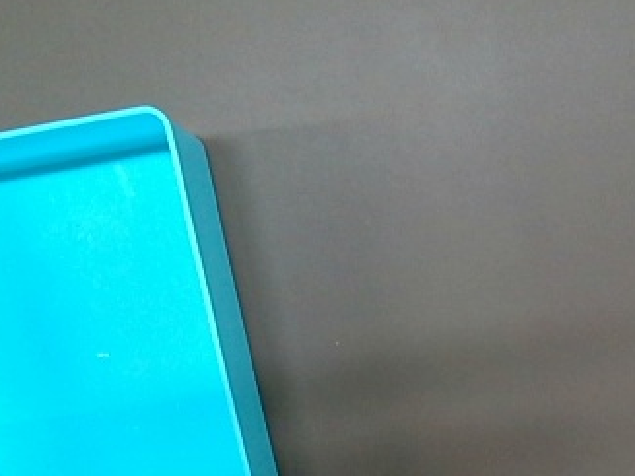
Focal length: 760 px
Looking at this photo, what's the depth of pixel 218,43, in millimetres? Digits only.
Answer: 570
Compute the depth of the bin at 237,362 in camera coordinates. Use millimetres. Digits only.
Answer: 535
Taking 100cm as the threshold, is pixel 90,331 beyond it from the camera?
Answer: No
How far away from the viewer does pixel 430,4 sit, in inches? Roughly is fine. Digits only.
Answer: 22
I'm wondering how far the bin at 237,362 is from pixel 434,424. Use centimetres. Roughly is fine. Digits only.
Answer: 16
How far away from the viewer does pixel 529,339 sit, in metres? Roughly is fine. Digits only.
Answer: 0.56
